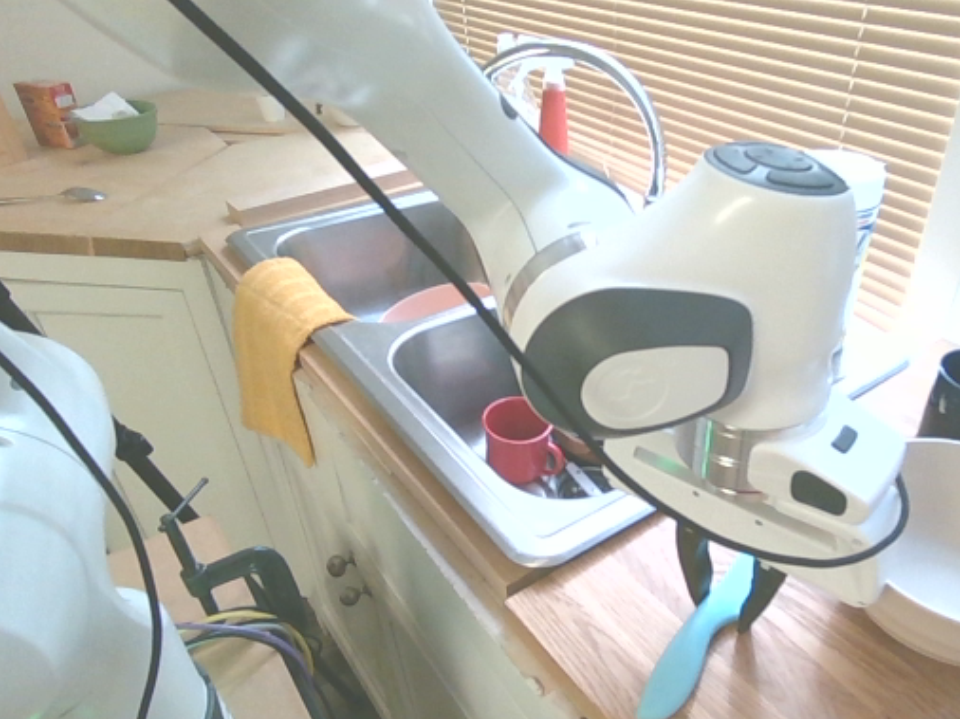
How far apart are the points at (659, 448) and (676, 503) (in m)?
0.044
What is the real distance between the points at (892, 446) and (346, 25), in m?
0.335
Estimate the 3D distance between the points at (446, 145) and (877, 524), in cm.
30.2
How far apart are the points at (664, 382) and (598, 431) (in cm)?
4.0
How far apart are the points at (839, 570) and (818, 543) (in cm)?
2.0
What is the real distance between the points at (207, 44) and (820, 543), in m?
0.380
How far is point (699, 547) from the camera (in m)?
0.524
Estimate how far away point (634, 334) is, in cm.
32.5
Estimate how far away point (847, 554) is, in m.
0.429
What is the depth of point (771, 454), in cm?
40.0
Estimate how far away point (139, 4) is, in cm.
22.1
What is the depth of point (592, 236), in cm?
35.8
